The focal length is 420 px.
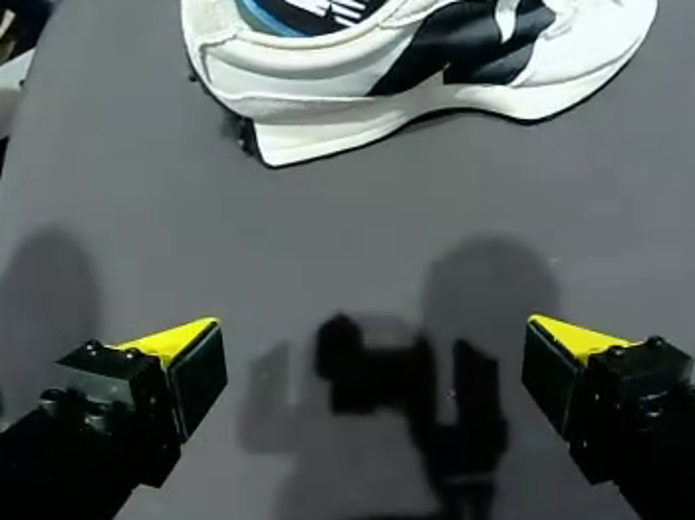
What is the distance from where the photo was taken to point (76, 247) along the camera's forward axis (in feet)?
0.833

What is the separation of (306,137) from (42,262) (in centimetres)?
22.3

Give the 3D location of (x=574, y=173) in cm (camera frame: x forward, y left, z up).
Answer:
(21.2, -13.0, 4.5)

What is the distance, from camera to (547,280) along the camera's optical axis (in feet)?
0.673

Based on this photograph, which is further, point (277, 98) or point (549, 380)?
point (277, 98)

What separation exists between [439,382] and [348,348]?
0.163 feet

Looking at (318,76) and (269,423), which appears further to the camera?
(269,423)

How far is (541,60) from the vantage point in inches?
7.18

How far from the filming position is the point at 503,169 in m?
0.219

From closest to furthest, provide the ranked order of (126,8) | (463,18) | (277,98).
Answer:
1. (463,18)
2. (277,98)
3. (126,8)

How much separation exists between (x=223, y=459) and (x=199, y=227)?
0.137 m

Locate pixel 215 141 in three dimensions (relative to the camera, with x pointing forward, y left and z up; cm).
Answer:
(25.1, 8.5, 7.2)

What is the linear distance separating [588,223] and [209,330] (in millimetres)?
199

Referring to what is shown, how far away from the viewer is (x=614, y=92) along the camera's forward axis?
8.45 inches

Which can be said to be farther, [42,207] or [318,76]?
[42,207]

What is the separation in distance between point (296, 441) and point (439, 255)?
4.96 inches

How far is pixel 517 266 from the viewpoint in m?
0.209

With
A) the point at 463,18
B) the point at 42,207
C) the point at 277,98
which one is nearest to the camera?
the point at 463,18

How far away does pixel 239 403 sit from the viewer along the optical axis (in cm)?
21.9

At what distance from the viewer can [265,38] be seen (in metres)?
0.153

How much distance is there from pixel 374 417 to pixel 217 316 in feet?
0.331

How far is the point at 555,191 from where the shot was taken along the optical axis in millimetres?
212

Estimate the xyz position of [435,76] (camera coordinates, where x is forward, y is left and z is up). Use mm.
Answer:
(188, -43, 89)
